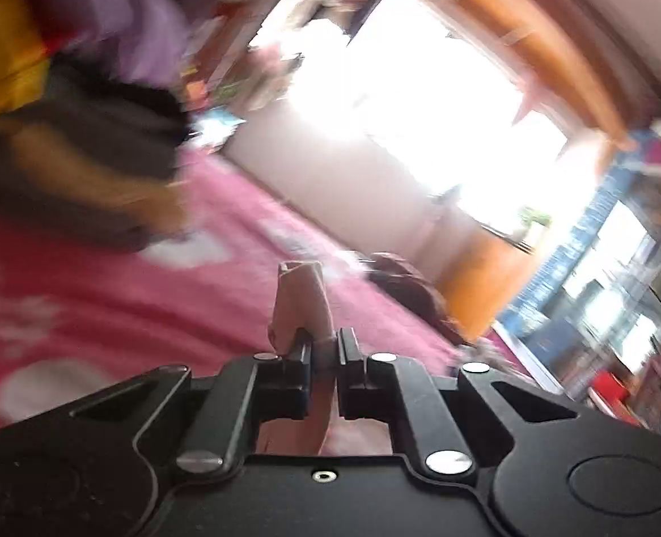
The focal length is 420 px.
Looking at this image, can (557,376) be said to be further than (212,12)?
Yes

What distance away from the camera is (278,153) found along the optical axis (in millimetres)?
3367

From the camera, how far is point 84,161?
338 millimetres

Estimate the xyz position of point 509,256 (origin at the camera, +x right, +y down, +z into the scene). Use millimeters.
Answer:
(1287, -73, 2857)

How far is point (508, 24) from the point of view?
277.2 centimetres

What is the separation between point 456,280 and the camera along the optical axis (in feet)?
11.05

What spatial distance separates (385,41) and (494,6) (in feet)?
3.21

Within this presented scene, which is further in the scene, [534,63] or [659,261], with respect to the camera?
[534,63]

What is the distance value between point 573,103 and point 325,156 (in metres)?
2.27

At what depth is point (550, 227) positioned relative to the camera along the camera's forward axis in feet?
8.23

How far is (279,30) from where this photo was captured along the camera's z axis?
2930 mm

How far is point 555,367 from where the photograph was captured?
1.81 metres

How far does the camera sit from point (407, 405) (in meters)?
0.08

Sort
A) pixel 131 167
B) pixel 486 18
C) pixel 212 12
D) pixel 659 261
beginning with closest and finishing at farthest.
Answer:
pixel 131 167, pixel 212 12, pixel 659 261, pixel 486 18

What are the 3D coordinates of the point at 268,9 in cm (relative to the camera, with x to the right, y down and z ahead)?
(-32.7, -137.3, 193.8)

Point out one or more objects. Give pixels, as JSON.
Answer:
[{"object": "bright window", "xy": [424, 102]}]

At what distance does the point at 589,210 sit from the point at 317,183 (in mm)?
2138

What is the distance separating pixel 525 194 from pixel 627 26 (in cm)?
187.6
